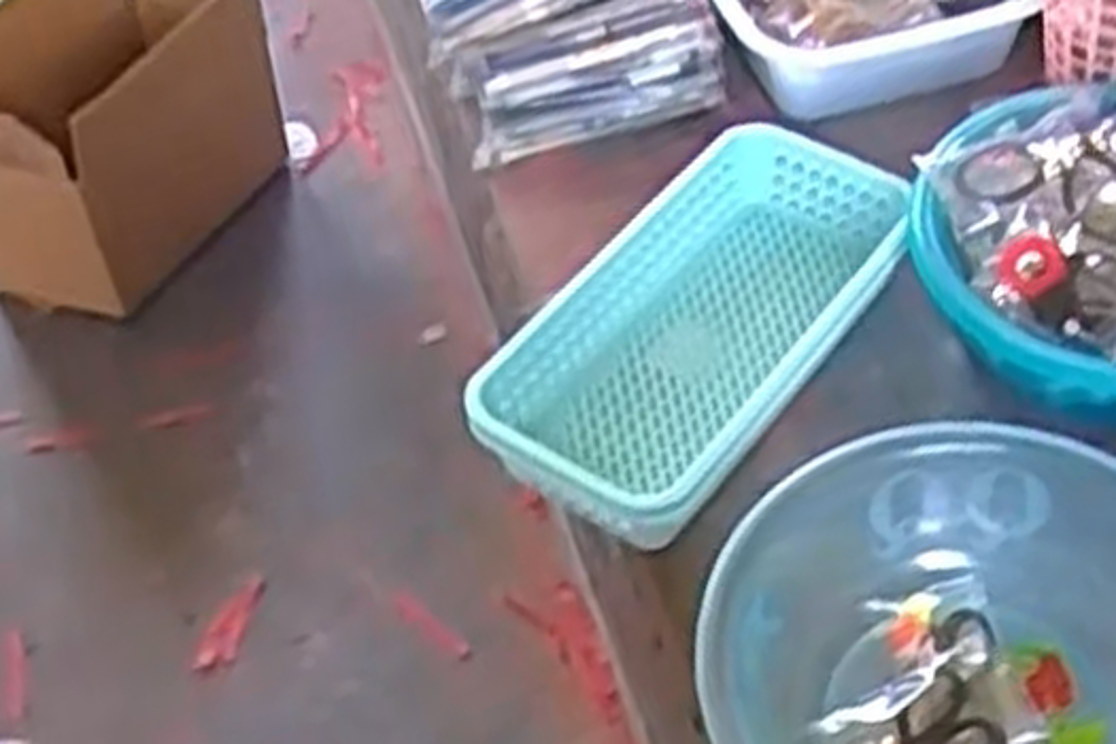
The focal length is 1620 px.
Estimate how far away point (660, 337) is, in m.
0.830
